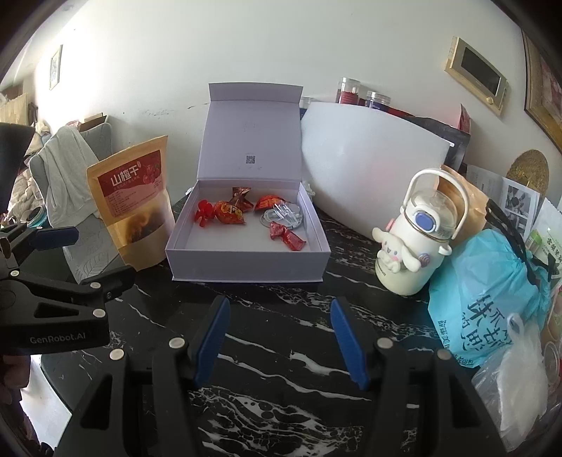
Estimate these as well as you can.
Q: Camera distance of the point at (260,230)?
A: 39.4 cm.
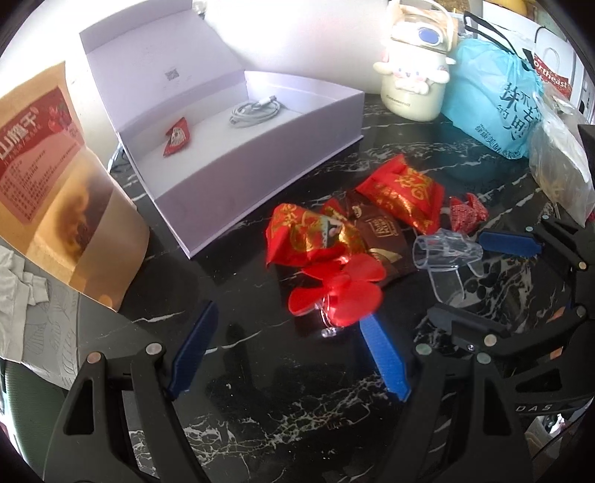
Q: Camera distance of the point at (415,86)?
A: 20.2 cm.
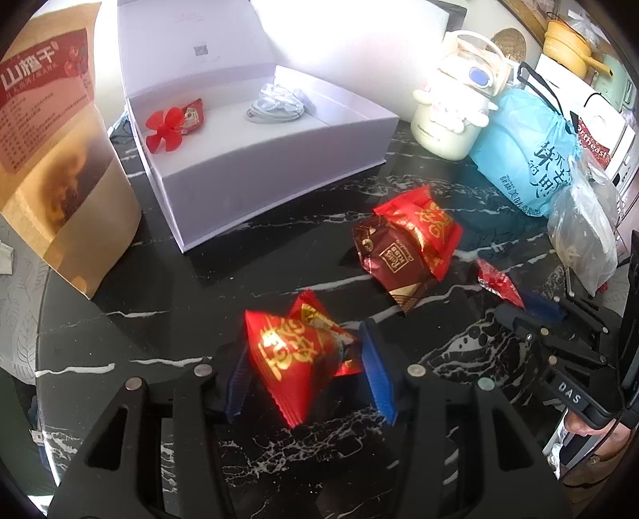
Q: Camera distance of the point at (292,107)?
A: 26.4 cm.
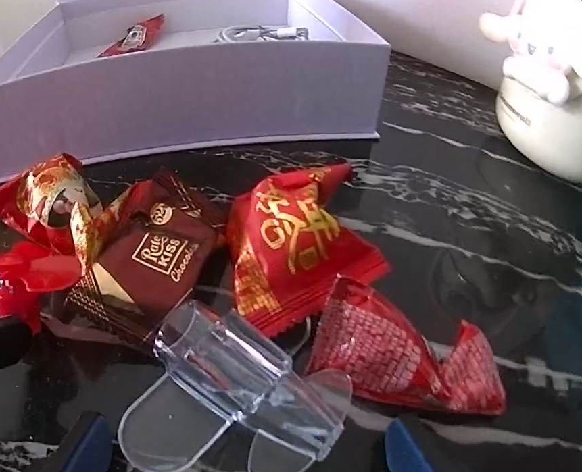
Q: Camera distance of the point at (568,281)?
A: 17.0 cm.
